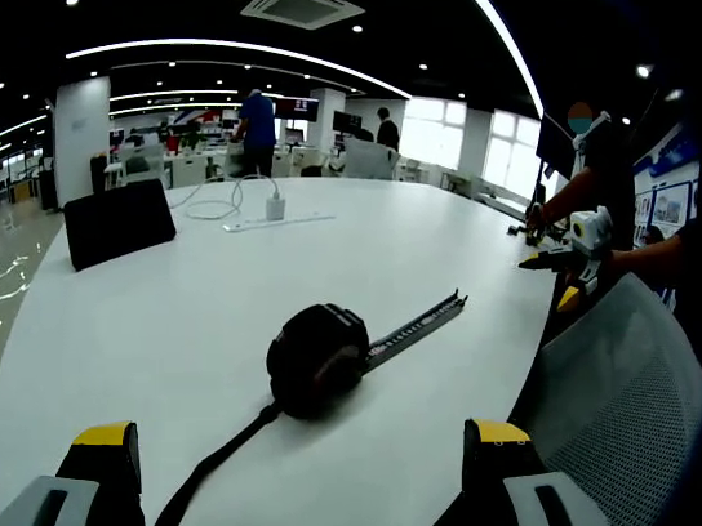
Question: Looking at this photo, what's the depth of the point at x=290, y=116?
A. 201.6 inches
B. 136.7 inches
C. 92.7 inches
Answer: B. 136.7 inches

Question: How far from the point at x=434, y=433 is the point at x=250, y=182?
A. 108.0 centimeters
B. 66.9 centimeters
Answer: A. 108.0 centimeters

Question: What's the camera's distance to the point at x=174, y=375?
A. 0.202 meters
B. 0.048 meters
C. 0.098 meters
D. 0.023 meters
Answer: A. 0.202 meters

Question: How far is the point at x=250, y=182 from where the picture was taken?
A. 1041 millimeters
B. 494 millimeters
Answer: A. 1041 millimeters

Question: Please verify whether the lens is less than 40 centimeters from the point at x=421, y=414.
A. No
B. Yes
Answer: B. Yes

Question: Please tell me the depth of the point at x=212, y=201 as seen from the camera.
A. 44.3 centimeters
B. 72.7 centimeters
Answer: B. 72.7 centimeters

